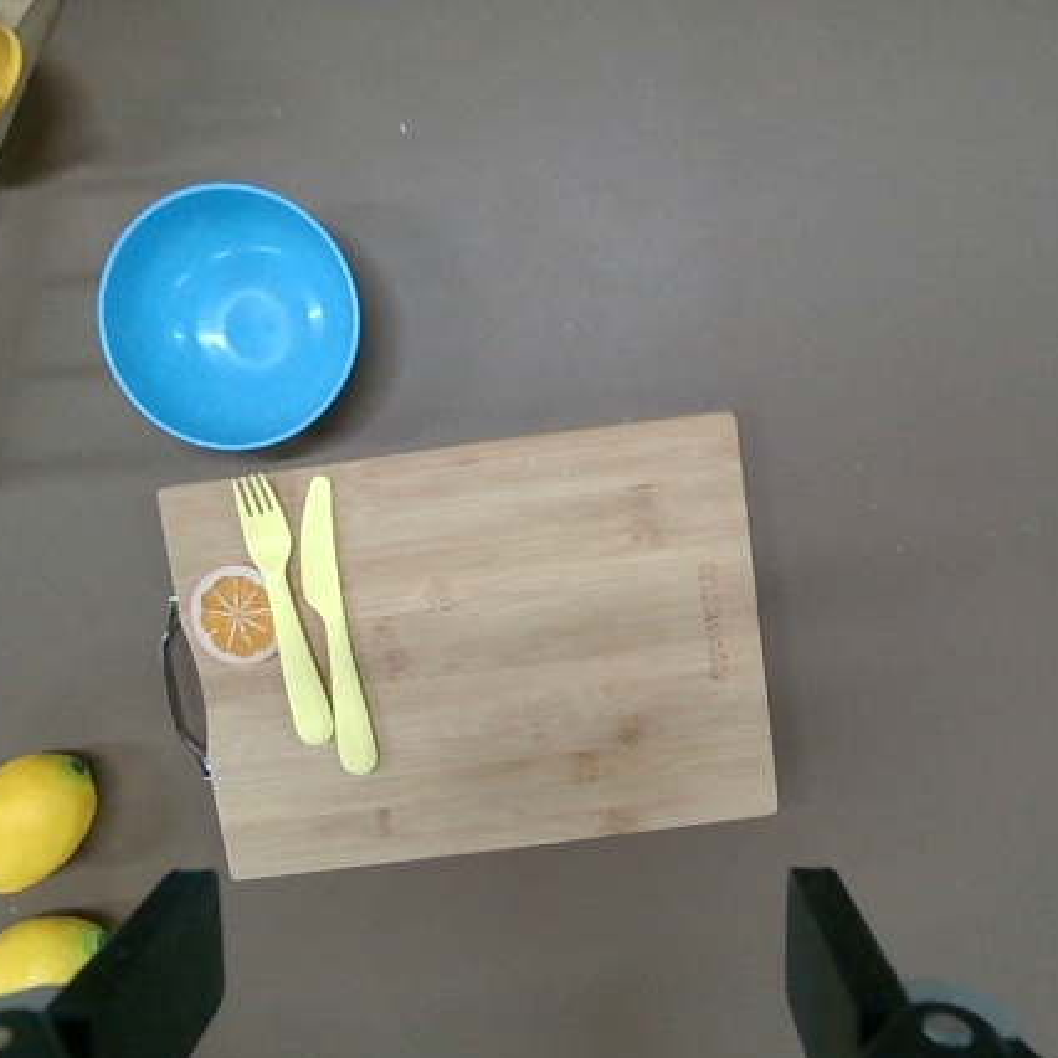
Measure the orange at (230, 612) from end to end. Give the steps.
Physical size ~ 5.7 cm
Opposite edges: (223, 567), (239, 665)
Size in the image = sqrt((239 - 223)**2 + (665 - 567)**2) = 99 px
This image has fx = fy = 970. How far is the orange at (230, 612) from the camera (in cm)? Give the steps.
Depth = focal length * physical size / size in the image = 970 * 5.7 / 99 = 55.8 cm
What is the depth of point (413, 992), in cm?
59.0
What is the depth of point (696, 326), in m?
0.54
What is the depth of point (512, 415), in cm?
54.9
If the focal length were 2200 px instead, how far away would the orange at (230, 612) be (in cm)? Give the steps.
Depth = focal length * physical size / size in the image = 2200 * 5.7 / 99 = 126.7 cm
